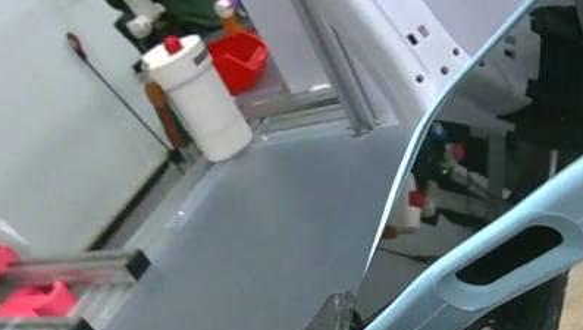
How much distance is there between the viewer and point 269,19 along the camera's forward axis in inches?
43.16

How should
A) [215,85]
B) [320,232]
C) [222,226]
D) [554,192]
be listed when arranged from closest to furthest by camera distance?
[554,192] < [320,232] < [222,226] < [215,85]

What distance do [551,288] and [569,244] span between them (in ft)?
1.43

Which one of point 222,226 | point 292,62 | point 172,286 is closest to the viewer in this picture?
point 172,286

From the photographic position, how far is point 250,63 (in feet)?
4.23

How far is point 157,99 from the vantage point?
2.987ft

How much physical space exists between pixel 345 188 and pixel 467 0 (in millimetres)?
248

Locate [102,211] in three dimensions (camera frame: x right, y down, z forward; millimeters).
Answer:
(-818, 215, 2962)

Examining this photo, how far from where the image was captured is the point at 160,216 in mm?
905

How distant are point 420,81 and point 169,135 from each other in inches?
22.07

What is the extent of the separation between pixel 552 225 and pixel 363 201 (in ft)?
2.04

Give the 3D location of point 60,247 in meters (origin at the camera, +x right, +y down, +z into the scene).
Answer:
(-0.940, 0.349, 2.795)

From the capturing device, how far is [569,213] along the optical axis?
0.07 meters

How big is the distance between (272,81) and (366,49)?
0.82 m

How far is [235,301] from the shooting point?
2.152 feet

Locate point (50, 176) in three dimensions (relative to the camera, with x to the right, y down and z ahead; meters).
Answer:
(-0.969, 0.058, 2.802)

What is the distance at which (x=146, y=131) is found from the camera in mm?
3202

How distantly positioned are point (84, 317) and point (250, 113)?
514mm

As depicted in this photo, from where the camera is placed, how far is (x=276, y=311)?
609mm

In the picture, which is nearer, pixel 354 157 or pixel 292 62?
pixel 354 157

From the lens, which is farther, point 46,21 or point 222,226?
point 46,21

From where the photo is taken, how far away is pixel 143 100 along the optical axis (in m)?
3.20
